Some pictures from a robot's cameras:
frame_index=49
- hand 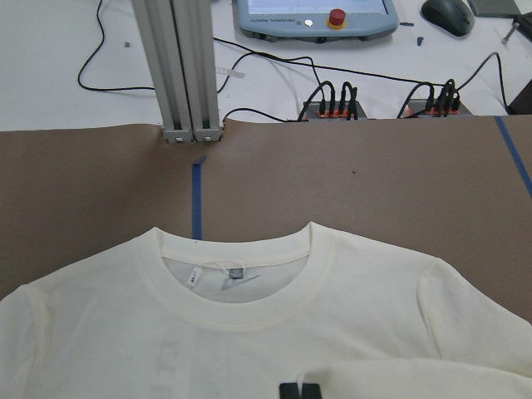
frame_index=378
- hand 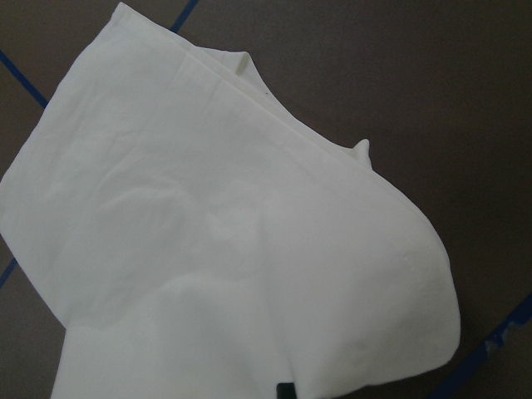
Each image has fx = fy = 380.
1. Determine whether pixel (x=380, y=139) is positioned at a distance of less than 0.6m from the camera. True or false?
true
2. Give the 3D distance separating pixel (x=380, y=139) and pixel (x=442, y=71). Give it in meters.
0.066m
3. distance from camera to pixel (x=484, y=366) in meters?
0.253m
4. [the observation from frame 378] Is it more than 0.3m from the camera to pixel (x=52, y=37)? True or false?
true
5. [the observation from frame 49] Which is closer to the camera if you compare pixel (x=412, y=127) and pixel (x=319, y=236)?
pixel (x=319, y=236)
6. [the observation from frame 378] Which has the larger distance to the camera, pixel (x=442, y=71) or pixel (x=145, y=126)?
pixel (x=145, y=126)
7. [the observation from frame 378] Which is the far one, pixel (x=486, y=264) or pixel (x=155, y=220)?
pixel (x=155, y=220)
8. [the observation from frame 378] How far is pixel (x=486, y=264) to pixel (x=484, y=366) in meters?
0.067m
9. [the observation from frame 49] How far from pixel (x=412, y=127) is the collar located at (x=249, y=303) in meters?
0.310m
